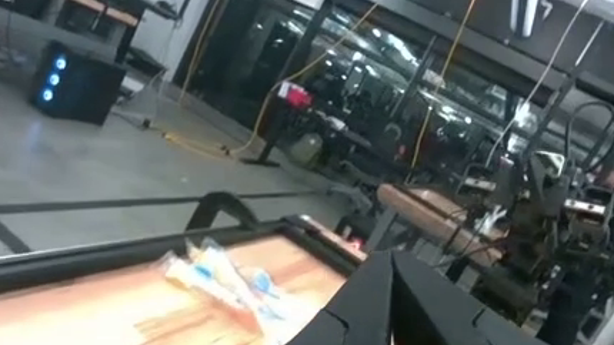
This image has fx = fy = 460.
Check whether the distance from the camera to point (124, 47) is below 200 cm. no
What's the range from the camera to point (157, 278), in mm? 497 mm
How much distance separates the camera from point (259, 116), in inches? 208.7 in
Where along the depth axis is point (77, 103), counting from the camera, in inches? 137.9 in
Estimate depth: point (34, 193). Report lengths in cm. 233.0 cm
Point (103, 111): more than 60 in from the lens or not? yes
